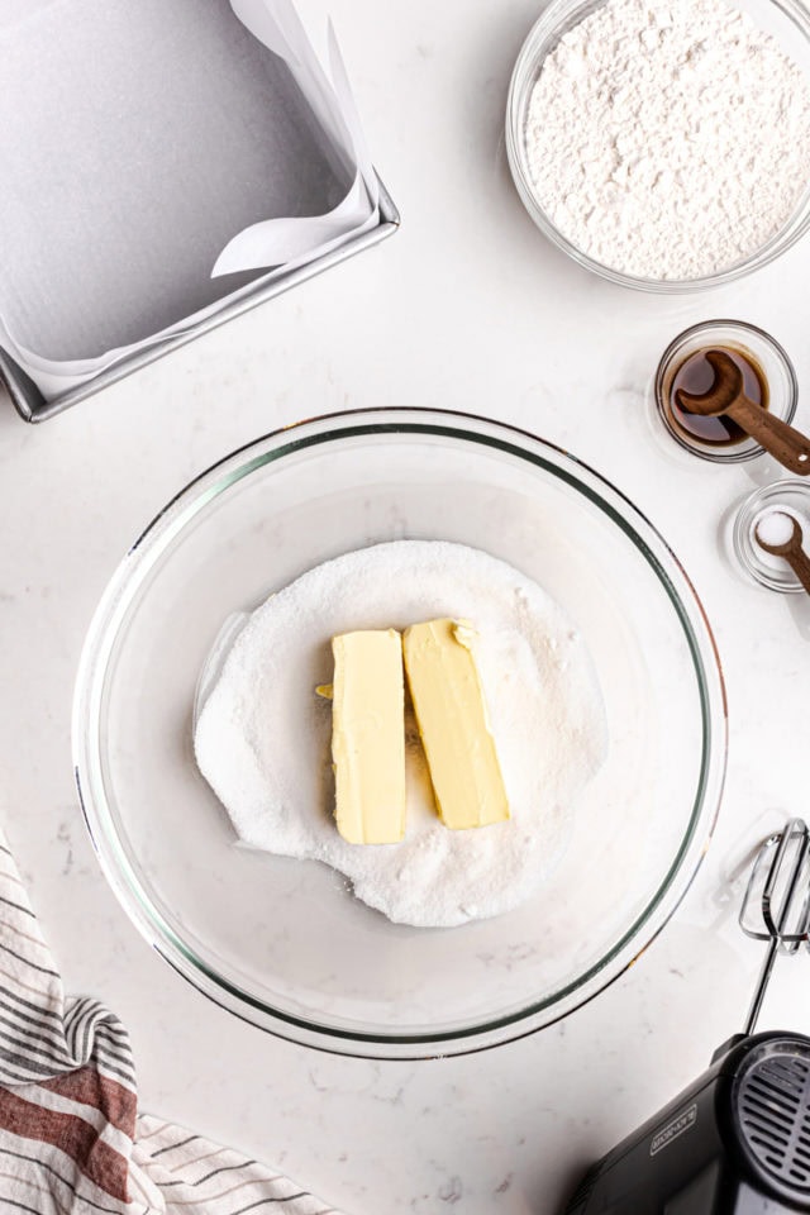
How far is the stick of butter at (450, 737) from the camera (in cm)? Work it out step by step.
Endpoints: (428, 621), (477, 828)
Actual size ~ 16.8 cm
Size in the image = sqrt((477 - 428)**2 + (828 - 621)**2) = 213 px
Focal length ~ 1010 px
Distance = focal length * actual size / size in the image = 1010 * 16.8 / 213 = 79.7 cm
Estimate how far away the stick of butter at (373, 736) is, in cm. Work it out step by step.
Endpoints: (366, 630), (369, 845)
Actual size ~ 16.9 cm
Size in the image = sqrt((369 - 366)**2 + (845 - 630)**2) = 215 px
Distance = focal length * actual size / size in the image = 1010 * 16.9 / 215 = 79.4 cm
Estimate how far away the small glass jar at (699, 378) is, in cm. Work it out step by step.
Endpoints: (652, 391), (798, 391)
Actual size ~ 13.2 cm
Size in the image = 798 - 652 = 146 px
Distance = focal length * actual size / size in the image = 1010 * 13.2 / 146 = 91.3 cm
